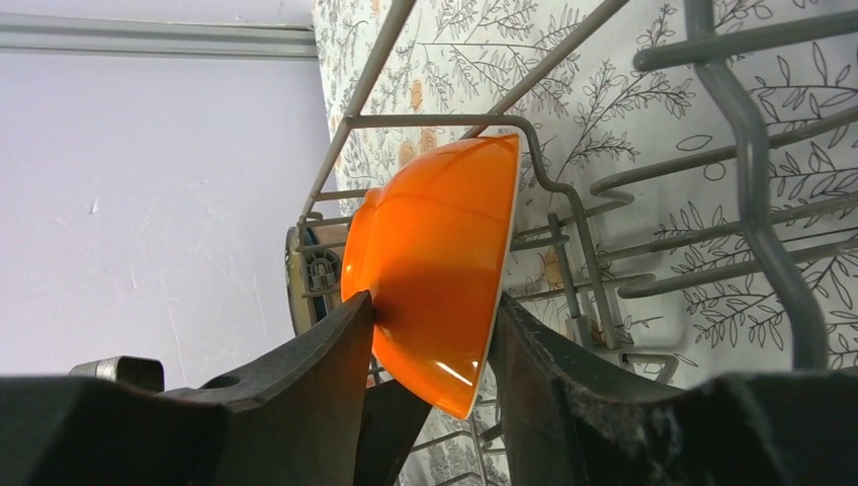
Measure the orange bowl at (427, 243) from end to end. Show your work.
Actual span ≈ 7.9 cm
Endpoints: (401, 383), (446, 146)
Span in the image = √((446 − 401)² + (383 − 146)²) = 241 px
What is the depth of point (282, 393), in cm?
6.6
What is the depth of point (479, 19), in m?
0.228
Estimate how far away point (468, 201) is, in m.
0.127
